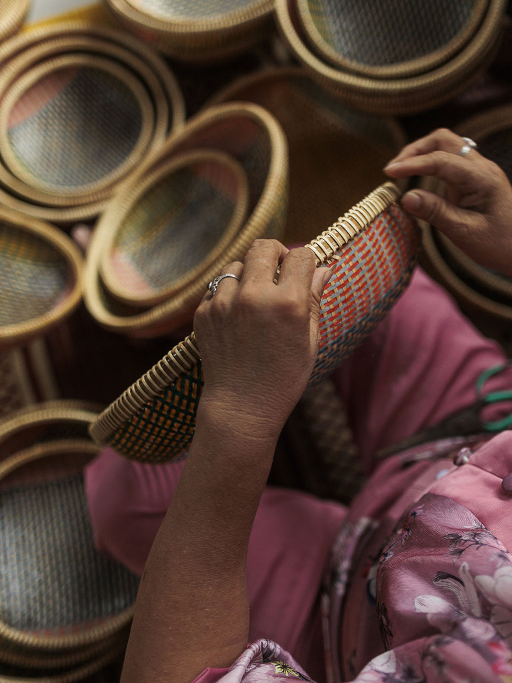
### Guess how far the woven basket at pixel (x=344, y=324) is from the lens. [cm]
52.2 centimetres

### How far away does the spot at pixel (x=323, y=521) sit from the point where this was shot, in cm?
66.2 centimetres

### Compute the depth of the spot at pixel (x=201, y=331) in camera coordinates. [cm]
47.5 centimetres

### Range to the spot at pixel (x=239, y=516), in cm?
48.3 centimetres

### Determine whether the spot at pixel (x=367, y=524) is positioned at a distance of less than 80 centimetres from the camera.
Yes

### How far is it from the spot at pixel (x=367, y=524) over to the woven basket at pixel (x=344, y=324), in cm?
16.8 centimetres

